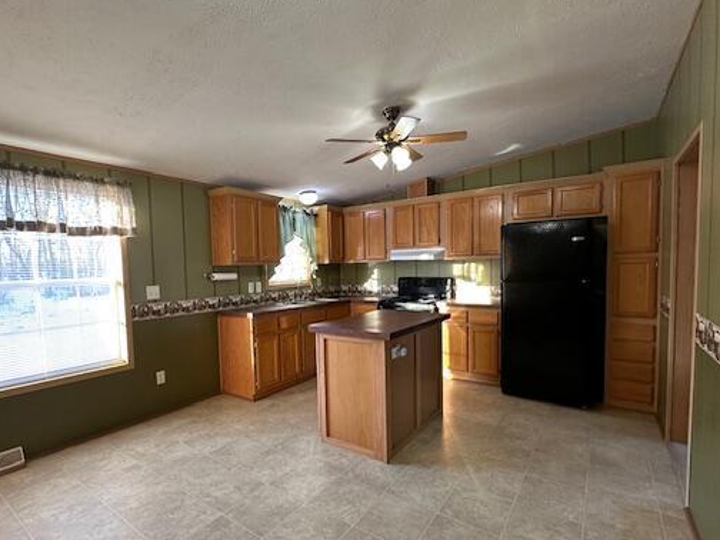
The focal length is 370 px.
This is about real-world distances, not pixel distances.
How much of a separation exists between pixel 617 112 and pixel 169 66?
11.9 feet

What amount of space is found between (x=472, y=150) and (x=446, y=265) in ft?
4.94

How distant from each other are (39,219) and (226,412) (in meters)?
2.25

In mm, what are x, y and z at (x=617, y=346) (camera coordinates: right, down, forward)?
(2327, 712, 3519)

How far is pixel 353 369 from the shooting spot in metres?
2.69

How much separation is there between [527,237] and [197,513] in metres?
3.45

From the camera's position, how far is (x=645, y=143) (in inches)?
156

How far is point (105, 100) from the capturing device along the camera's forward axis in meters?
2.17

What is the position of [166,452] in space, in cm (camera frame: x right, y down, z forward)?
(-150, 141, 272)

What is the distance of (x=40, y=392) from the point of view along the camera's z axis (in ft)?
8.80

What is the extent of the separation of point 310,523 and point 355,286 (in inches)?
163

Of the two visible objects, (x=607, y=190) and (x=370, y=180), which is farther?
(x=370, y=180)

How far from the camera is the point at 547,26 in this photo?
2056 millimetres

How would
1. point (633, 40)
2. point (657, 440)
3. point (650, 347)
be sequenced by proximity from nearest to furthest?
point (633, 40) < point (657, 440) < point (650, 347)

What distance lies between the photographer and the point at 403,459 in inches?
102

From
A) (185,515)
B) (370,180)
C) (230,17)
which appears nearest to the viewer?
(230,17)

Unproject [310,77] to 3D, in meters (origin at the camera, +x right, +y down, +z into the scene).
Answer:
(-0.30, -1.12, 2.25)

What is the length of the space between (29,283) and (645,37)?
14.4 feet

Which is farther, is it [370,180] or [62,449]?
[370,180]

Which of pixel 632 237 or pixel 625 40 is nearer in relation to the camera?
pixel 625 40

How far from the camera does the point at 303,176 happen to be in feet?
13.9

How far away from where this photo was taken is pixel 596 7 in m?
1.98

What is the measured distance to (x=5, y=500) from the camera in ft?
6.90
